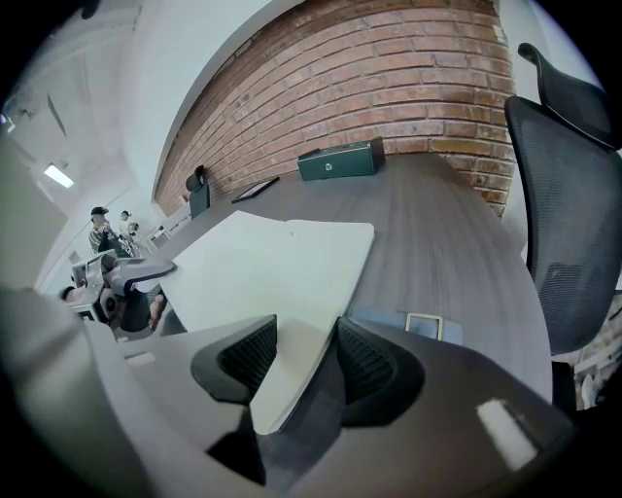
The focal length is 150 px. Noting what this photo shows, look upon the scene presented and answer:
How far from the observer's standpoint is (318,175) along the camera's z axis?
43.1cm

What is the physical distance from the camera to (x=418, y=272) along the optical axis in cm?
11.5

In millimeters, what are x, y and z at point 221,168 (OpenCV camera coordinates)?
(-644, -579, 923)

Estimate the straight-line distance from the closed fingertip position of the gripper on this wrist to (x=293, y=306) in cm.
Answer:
1.2

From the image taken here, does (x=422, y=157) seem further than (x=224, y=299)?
Yes

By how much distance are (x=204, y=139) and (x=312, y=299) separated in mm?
1301

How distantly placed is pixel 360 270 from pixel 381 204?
0.145 m

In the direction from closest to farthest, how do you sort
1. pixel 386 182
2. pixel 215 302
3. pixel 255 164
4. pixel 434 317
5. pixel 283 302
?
1. pixel 434 317
2. pixel 283 302
3. pixel 215 302
4. pixel 386 182
5. pixel 255 164

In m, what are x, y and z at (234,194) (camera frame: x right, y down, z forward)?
(-0.449, -0.323, 0.820)

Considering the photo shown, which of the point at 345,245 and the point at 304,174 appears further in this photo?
the point at 304,174

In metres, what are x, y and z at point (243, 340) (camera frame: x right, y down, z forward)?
(-0.032, 0.047, 0.062)

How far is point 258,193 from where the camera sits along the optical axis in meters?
0.572

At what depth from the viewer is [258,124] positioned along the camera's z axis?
58.8 centimetres

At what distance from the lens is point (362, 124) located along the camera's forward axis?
0.429 meters

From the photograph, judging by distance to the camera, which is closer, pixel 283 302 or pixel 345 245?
pixel 283 302

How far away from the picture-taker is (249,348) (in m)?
0.066

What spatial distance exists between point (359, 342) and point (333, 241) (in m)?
0.099

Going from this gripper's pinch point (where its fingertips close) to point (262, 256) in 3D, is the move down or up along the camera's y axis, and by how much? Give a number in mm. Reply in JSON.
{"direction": "up", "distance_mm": 42}

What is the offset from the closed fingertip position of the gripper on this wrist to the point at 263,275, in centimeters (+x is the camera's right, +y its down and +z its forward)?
(-3.8, -2.3, 3.9)

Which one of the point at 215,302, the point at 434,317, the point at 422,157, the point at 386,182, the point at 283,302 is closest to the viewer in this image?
the point at 434,317

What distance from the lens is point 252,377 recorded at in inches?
2.52

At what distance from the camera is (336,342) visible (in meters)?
0.097

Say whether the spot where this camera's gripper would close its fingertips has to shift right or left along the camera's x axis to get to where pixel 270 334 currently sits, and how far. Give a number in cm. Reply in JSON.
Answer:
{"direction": "left", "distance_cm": 1.8}

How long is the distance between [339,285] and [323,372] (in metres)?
0.066

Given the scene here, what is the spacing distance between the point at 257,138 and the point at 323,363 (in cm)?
90.6

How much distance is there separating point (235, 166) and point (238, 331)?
1073 millimetres

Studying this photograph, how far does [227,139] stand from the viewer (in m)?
0.721
